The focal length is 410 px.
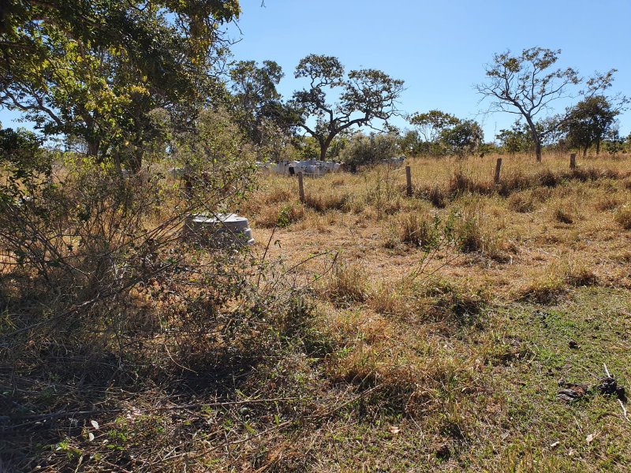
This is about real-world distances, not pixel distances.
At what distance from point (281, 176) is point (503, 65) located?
14.2 meters

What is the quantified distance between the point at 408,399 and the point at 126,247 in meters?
2.39

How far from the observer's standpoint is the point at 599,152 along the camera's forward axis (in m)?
23.6

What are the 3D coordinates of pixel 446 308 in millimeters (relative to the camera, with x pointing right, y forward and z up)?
(1290, 4031, -713)

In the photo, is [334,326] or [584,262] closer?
[334,326]

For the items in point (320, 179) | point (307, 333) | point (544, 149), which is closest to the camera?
point (307, 333)

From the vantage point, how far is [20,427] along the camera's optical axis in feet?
7.20

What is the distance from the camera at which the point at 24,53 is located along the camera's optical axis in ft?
14.5

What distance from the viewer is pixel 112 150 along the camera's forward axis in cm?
378

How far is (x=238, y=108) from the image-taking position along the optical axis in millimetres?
18562

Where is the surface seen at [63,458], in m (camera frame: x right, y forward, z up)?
(-1.27, 2.06, -1.12)

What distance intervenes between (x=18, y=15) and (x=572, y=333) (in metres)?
5.85

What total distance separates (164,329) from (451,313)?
8.56 feet

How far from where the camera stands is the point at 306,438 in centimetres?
237

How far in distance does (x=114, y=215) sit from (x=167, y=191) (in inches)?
20.2

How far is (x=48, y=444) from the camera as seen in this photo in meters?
2.13

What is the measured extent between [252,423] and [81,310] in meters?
1.52

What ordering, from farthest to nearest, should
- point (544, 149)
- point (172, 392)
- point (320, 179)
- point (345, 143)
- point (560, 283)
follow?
1. point (345, 143)
2. point (544, 149)
3. point (320, 179)
4. point (560, 283)
5. point (172, 392)

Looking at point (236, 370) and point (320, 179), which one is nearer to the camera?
point (236, 370)

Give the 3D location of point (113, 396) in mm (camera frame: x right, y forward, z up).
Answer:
(-1245, 2512, -983)

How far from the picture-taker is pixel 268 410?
256 cm

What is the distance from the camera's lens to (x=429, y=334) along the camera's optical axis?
364 centimetres

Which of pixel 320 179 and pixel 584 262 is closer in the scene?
pixel 584 262
